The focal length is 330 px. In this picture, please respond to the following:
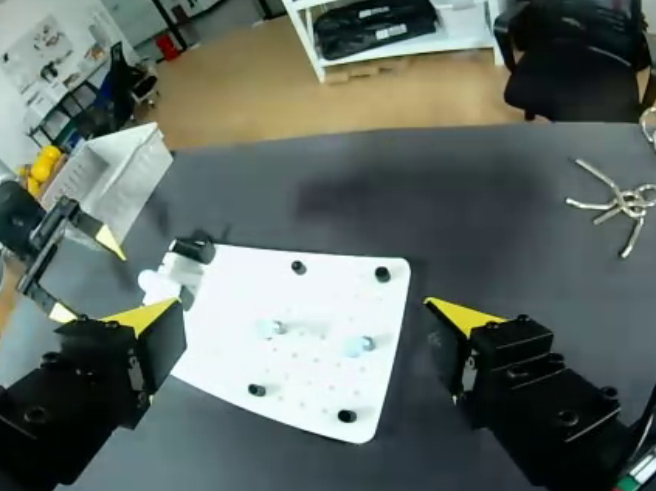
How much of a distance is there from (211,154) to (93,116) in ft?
8.359

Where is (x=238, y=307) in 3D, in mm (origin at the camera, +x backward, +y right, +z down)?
(-313, -87, 63)

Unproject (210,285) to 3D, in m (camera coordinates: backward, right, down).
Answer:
(-0.340, -0.126, 0.047)

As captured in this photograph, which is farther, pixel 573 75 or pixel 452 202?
pixel 573 75

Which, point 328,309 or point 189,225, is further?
point 189,225

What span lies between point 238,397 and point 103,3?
17.390ft

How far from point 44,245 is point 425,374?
0.402 m

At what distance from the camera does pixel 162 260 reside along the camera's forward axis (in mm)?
403

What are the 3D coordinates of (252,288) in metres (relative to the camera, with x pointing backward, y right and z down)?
(-0.320, -0.075, 0.044)

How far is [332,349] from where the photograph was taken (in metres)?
0.261

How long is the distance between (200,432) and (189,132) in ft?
7.757

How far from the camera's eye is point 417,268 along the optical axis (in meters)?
0.280

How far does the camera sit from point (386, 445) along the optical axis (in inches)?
8.29

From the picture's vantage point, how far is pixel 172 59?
3716 millimetres

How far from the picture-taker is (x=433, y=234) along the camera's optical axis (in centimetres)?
29.1

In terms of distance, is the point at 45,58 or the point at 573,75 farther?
the point at 45,58

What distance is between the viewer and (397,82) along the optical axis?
1661mm

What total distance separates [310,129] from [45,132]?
117.58 inches

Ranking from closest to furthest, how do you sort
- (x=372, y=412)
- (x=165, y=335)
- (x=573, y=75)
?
(x=165, y=335)
(x=372, y=412)
(x=573, y=75)

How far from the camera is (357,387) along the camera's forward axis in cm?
23.6

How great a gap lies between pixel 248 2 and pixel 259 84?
1993 millimetres

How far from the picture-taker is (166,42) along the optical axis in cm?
342.6

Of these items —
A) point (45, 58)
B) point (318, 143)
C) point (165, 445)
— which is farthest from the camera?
point (45, 58)
